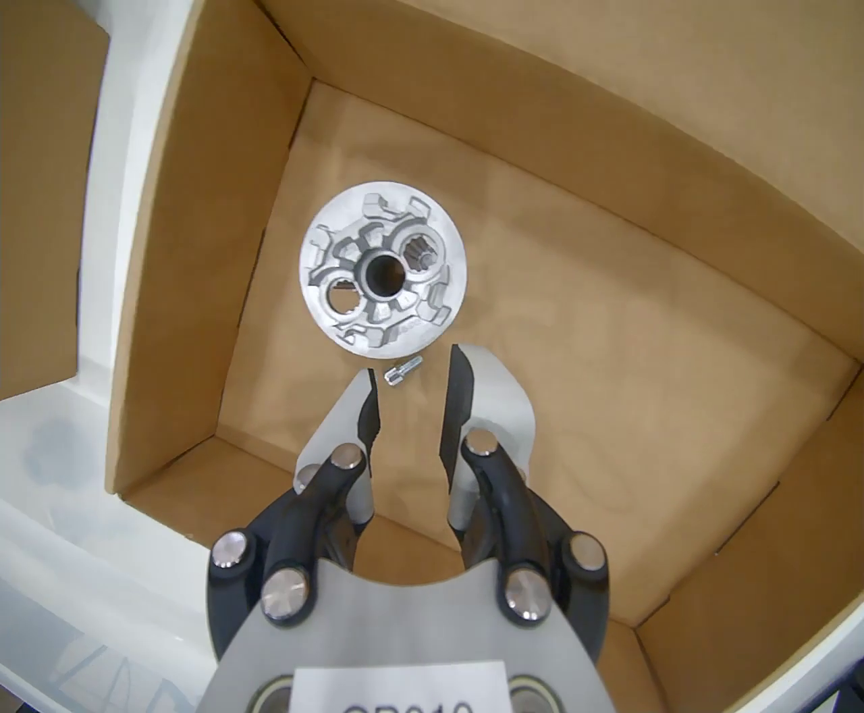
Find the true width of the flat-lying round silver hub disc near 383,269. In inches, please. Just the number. 2.2
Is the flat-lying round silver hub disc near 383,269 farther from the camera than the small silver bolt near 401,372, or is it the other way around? small silver bolt
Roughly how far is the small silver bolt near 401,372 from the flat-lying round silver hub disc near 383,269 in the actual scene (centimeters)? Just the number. 7.3
